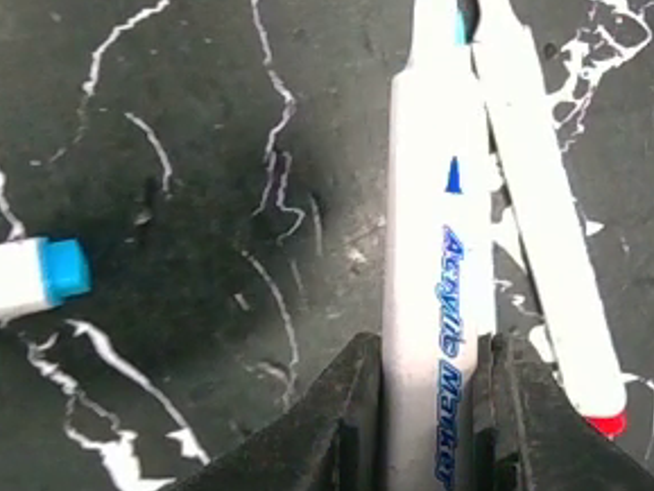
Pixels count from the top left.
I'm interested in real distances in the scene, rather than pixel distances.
Question: need distance the point at (433, 84) to the point at (327, 397)
Answer: 4.2 centimeters.

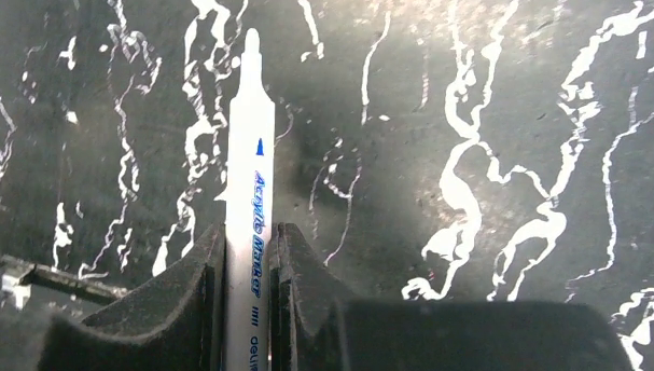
Question: need distance the point at (140, 97) to the point at (259, 13)
Answer: 7.7 centimeters.

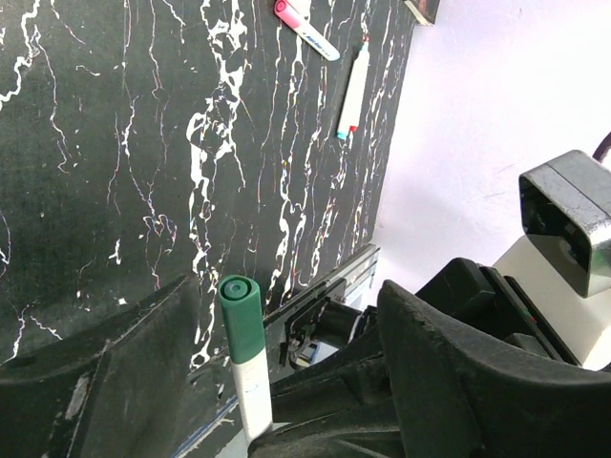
Question: need distance the point at (361, 239) to the point at (269, 145)
Answer: 39.8 centimeters.

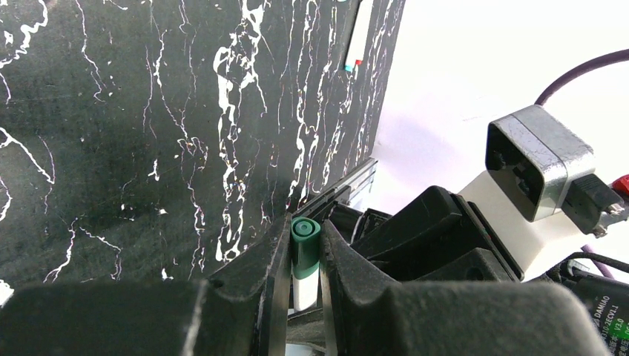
Question: need distance the point at (269, 262) to the point at (372, 104)
Answer: 60.9 centimeters.

